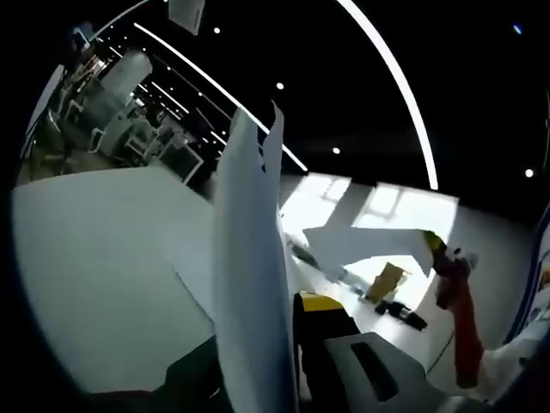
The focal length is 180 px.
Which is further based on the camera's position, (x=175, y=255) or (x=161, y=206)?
(x=161, y=206)

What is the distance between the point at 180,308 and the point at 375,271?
274.9 cm

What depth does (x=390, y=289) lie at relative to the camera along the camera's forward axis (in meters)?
1.424

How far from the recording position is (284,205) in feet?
16.410

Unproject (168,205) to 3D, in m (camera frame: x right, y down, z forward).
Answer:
(-0.310, -0.005, 0.377)

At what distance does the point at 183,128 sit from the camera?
2316mm

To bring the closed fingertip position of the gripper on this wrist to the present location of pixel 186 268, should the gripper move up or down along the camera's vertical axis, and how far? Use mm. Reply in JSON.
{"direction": "down", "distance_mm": 31}

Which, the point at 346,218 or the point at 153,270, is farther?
the point at 346,218

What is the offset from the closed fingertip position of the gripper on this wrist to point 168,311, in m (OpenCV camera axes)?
(-0.105, 0.041, -0.014)

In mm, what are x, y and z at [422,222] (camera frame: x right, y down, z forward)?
(2013, 233, 2263)

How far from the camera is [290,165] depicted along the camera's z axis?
19.435 feet

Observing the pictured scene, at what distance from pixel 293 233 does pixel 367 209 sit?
1.712 meters

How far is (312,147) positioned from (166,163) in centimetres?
312.2

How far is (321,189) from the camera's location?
4343 mm

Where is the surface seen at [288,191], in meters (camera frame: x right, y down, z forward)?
(-0.101, -0.462, 5.300)

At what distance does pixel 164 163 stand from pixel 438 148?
3.353 meters

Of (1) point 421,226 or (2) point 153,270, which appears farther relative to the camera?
(1) point 421,226

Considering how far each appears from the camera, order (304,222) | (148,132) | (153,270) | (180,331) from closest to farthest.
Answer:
(180,331) → (153,270) → (148,132) → (304,222)

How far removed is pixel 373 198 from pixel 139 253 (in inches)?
138.05

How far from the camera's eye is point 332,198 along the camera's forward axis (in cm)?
392.5

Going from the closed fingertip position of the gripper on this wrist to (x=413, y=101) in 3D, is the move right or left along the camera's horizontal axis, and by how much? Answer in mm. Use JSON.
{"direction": "right", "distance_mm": 1170}

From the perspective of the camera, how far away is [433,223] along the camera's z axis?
211.4 cm

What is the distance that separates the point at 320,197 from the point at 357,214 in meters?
1.209

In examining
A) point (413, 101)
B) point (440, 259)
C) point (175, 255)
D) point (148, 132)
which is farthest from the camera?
point (148, 132)

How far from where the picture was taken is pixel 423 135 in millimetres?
1475

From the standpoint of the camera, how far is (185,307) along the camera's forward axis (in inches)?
5.24

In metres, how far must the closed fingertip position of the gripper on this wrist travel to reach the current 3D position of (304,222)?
3.938
